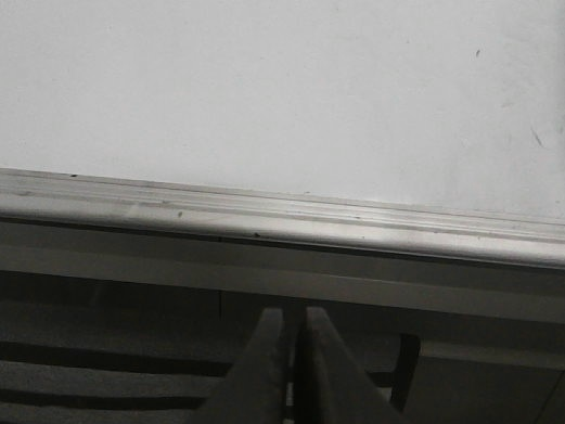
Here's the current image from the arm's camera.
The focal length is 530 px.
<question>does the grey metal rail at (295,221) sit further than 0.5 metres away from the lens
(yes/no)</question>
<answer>no</answer>
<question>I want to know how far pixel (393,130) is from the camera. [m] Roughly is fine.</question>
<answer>0.23 metres</answer>
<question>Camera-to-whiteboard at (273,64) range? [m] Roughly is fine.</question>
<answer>0.23 metres</answer>
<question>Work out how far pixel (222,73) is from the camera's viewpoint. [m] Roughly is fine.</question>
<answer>0.23 metres</answer>
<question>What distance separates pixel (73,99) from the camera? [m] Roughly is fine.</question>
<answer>0.23 metres</answer>
